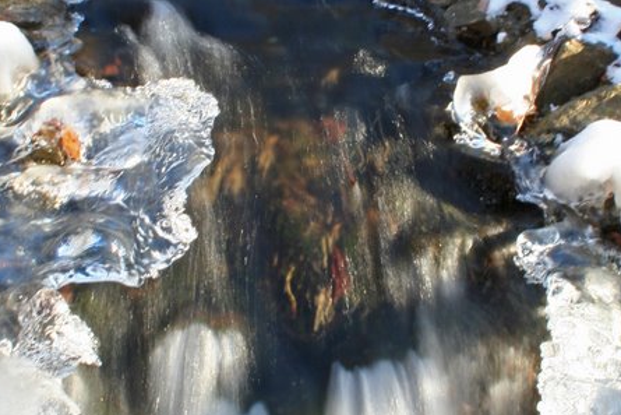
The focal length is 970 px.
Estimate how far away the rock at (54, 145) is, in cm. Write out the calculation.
Opposite edges: (31, 142), (81, 142)
Actual size ≈ 18.9 cm
Size in the image = 81 − 31 = 50 px
Depth = focal length × actual size / size in the image = 970 × 18.9 / 50 = 366.7 cm
